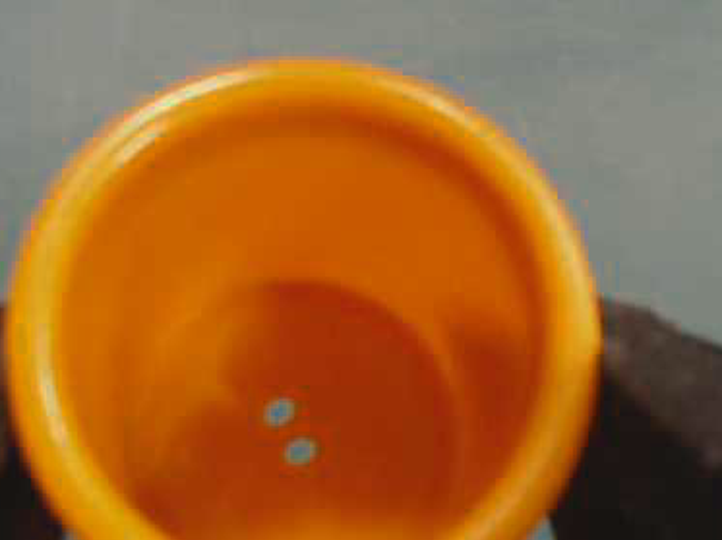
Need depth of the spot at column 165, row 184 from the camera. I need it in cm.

12.9 cm, roughly.

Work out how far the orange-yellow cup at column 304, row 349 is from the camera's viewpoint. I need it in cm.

Its depth is about 15.6 cm.

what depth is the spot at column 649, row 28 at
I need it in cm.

Its depth is about 24.4 cm.

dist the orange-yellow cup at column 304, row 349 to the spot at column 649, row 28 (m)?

About 0.123 m apart.

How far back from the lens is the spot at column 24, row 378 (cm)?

It's roughly 10.9 cm from the lens.

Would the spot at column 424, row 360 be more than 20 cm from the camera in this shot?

no

